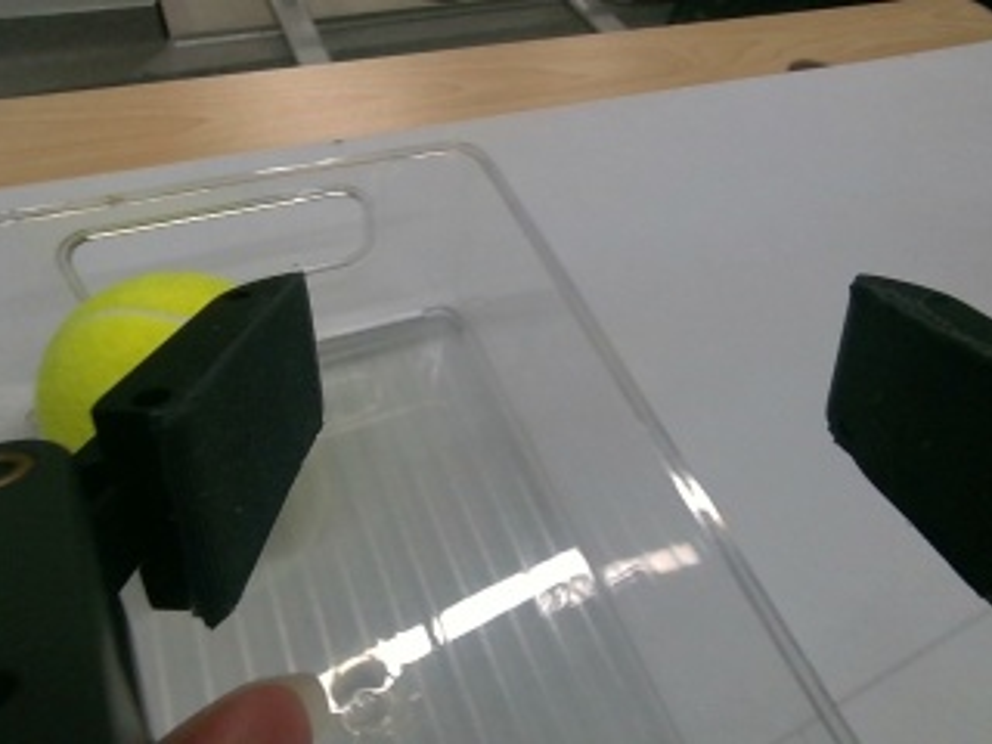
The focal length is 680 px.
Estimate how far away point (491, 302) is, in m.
0.260
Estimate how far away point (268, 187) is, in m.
0.189
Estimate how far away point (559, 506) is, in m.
0.221
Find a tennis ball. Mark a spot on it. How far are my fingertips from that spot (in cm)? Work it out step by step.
Where the fingertips would meet: pixel (562, 343), depth ≈ 10.8 cm
Tennis ball: pixel (125, 320), depth ≈ 15.8 cm
Forward = object depth − fingertip depth = 15.8 − 10.8 = 5.0 cm
Right of the fingertips ≈ -10.1 cm
Down from the fingertips ≈ -0.8 cm
Distance = √(forward² + right² + down²) = √(5.0² + (-10.1)² + (-0.8)²) = 11.3 cm
